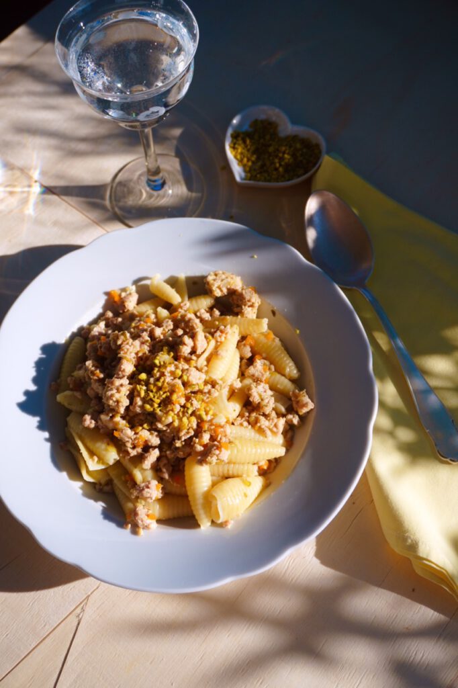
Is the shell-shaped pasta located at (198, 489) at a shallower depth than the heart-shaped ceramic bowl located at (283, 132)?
yes
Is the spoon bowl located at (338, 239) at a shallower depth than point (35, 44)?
yes
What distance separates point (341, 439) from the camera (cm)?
49.6 cm
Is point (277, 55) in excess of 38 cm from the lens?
yes
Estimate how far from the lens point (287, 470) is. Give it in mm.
502 mm
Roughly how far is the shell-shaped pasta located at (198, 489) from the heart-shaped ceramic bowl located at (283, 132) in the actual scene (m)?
0.266 m
